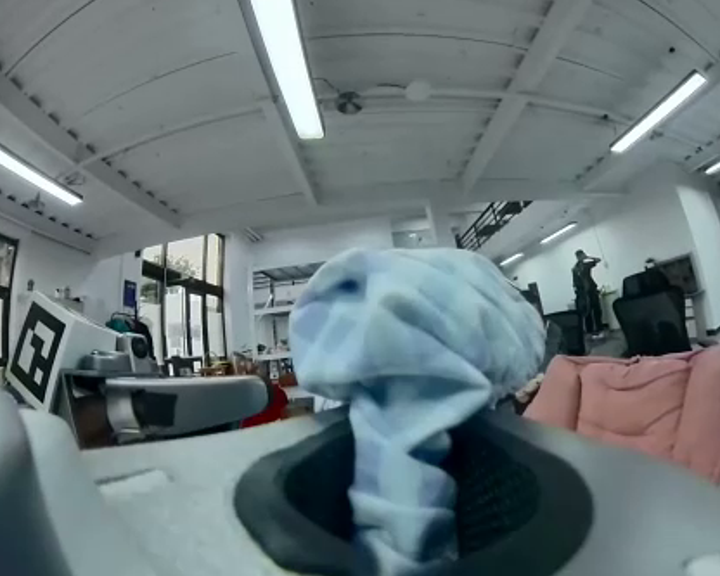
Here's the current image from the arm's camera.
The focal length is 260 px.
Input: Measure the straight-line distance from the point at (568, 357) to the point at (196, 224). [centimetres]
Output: 415.1 cm
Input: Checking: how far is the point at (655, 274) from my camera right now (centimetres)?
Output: 110.7 cm
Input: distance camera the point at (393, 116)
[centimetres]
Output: 214.3 cm
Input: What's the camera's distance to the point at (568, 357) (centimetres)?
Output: 79.7 cm
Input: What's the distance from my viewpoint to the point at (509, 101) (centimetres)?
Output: 173.3 cm
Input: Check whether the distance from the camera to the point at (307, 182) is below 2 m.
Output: No
